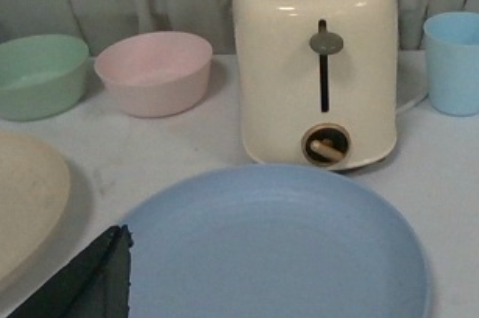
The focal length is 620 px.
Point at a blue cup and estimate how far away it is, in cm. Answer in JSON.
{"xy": [465, 66], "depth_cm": 57.3}
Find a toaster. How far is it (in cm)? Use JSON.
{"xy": [315, 39], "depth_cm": 44.5}
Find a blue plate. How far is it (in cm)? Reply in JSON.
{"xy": [281, 292], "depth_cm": 41.6}
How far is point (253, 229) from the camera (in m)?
0.469
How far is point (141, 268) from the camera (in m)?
0.431
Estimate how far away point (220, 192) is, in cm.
48.7
